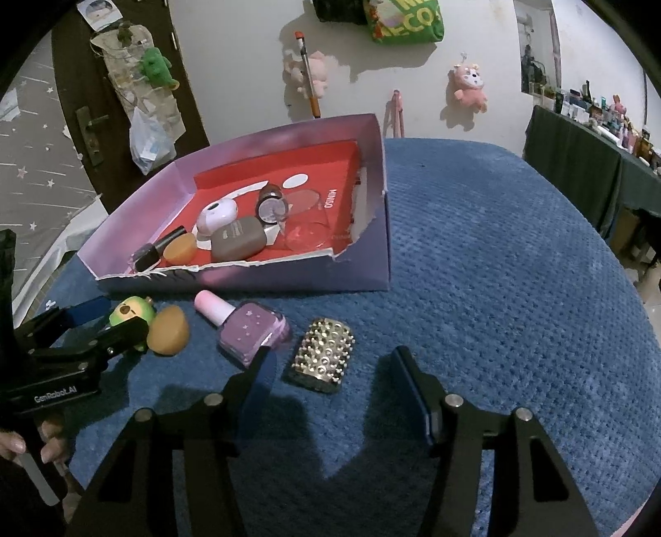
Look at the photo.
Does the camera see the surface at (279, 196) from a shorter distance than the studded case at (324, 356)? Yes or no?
No
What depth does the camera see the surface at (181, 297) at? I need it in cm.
Close to 18.7 cm.
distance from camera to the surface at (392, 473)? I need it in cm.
About 8.7 cm from the camera.
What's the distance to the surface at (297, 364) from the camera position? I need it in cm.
That's 11.1 cm.
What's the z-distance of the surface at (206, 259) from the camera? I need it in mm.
Its depth is about 215 mm.
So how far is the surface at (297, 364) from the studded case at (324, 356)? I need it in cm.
Somewhere around 1.3 cm.
